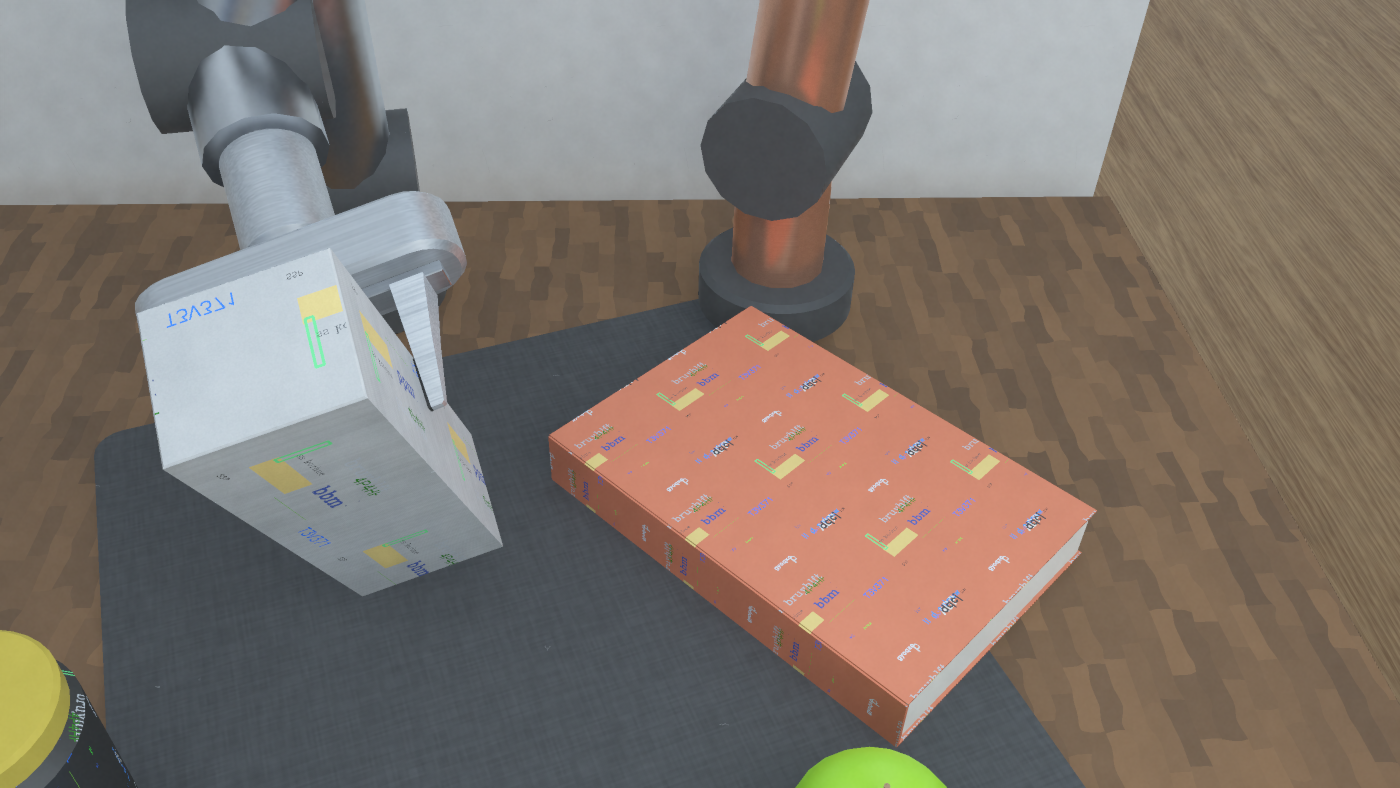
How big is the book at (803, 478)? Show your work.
Actual size ≈ 24.8 cm
Edges: (658, 365), (1003, 634)
Size in pixels = √((1003 − 658)² + (634 − 365)²) = 437 px
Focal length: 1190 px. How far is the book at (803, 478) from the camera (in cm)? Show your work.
Distance from the camera = focal length × actual size / size in pixels = 1190 × 24.8 / 437 = 67.5 cm
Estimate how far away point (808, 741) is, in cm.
56.1
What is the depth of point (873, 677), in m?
0.547
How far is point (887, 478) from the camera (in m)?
0.643
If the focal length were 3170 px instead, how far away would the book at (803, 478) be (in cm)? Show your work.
Distance from the camera = focal length × actual size / size in pixels = 3170 × 24.8 / 437 = 179.9 cm
